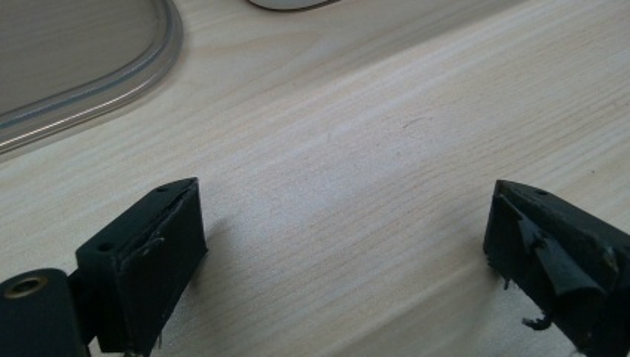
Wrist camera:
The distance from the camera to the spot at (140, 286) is 6.2cm.
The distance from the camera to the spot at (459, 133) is 11.9cm.
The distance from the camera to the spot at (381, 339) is 8.8cm.
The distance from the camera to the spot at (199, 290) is 9.4cm.
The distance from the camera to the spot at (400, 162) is 11.4cm.
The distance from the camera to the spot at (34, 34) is 14.4cm.
